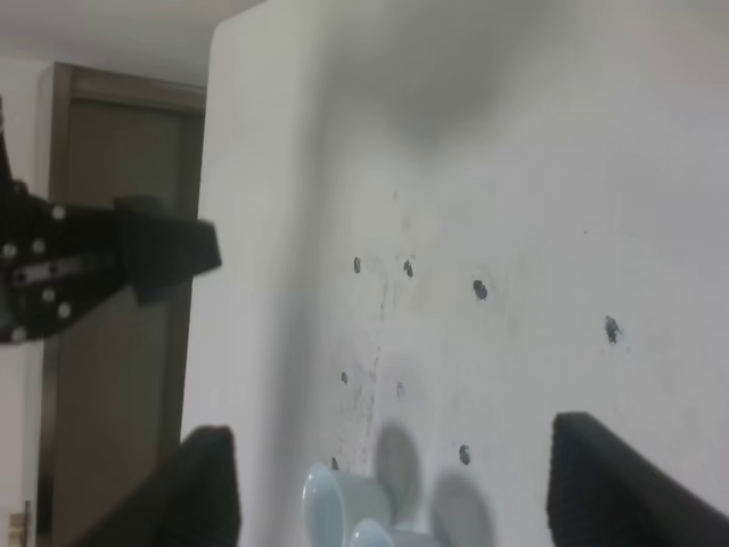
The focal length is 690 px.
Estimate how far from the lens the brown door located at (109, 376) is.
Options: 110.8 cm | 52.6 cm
110.8 cm

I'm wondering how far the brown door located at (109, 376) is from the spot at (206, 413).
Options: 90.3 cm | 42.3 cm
42.3 cm

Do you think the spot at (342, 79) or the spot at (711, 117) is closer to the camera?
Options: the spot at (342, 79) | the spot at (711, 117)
the spot at (711, 117)

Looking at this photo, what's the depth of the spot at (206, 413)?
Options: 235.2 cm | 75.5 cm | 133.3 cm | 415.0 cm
75.5 cm

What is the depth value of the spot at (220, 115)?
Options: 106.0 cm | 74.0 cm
74.0 cm

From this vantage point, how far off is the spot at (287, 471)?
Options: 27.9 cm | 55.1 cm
55.1 cm

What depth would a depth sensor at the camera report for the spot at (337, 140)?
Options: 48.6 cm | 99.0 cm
48.6 cm

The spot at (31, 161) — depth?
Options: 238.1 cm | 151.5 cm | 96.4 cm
96.4 cm

